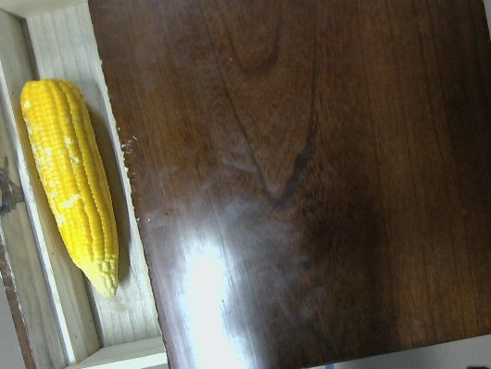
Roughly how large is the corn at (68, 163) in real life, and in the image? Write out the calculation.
Actual size ≈ 19.2 cm
Opposite edges: (45, 79), (106, 295)
Apparent size = sqrt((106 - 45)^2 + (295 - 79)^2) = 224 px
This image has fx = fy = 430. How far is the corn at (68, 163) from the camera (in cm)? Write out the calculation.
Distance = focal length * actual size / apparent size = 430 * 19.2 / 224 = 36.9 cm
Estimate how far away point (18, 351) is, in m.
0.529
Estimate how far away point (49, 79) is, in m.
0.348
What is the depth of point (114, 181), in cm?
39.5
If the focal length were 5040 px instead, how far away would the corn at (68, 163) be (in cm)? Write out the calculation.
Distance = focal length * actual size / apparent size = 5040 * 19.2 / 224 = 432.0 cm
